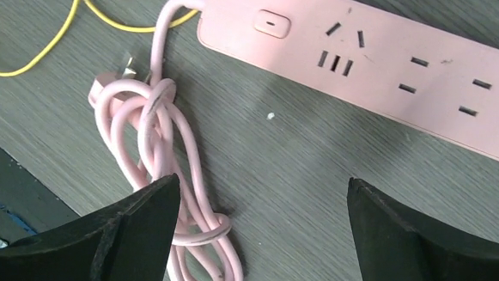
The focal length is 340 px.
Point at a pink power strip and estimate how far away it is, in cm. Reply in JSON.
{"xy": [469, 93], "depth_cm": 14.6}
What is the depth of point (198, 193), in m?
0.228
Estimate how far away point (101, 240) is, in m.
0.081
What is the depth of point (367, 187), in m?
0.128
